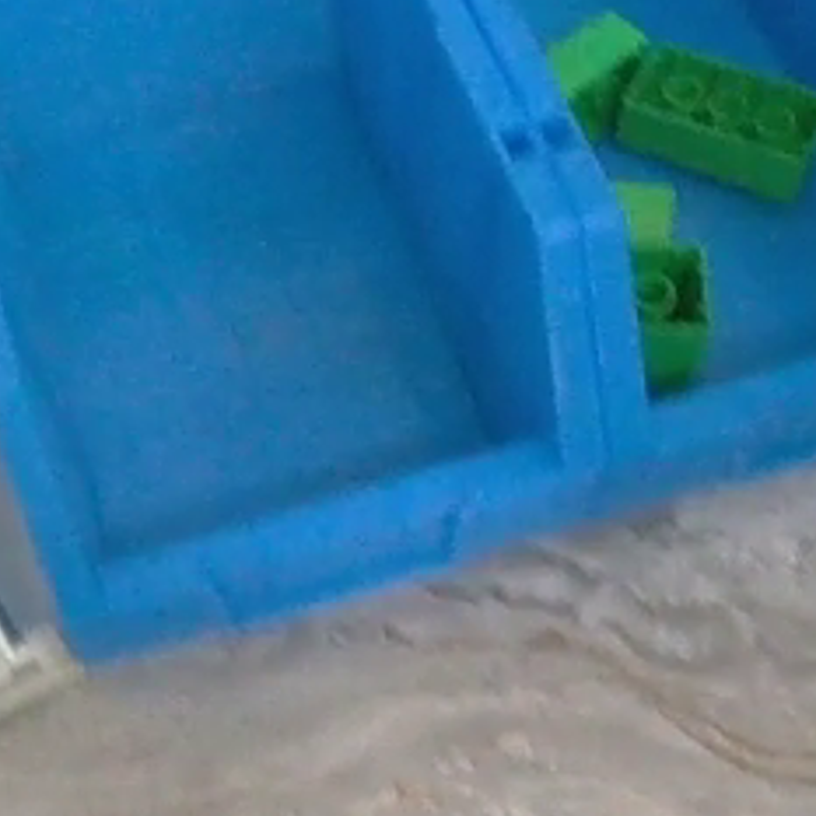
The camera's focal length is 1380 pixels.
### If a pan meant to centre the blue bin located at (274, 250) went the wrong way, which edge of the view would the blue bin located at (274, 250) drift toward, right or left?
left

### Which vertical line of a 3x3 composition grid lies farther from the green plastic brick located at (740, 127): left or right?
left

